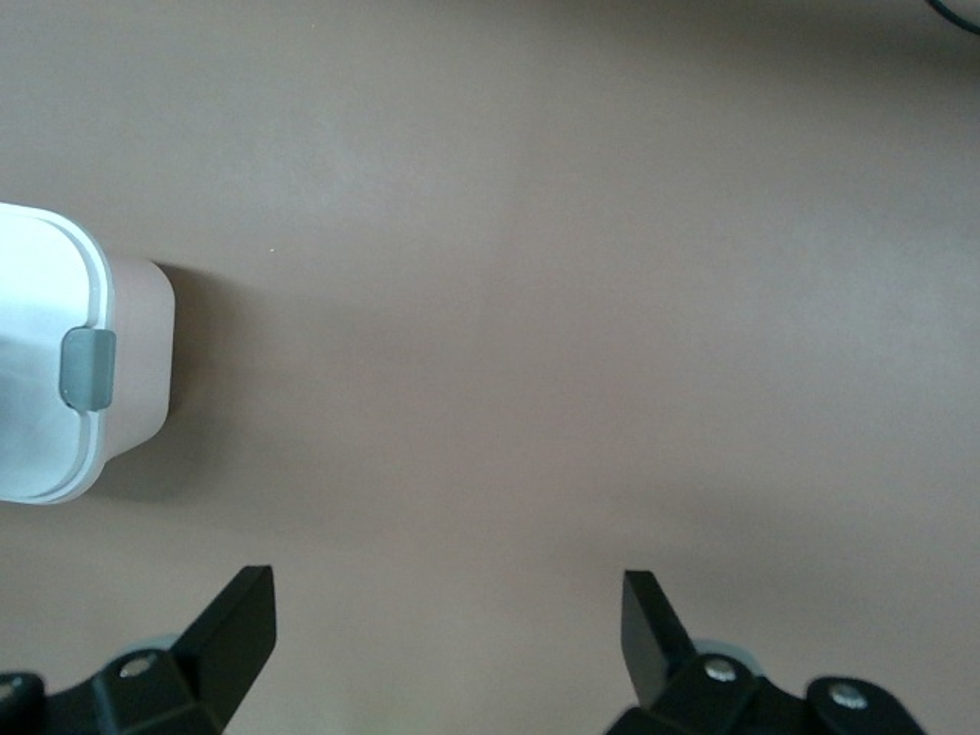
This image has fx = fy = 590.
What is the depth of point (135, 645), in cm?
65.5
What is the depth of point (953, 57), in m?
0.543
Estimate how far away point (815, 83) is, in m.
0.552
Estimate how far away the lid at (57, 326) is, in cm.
47.2
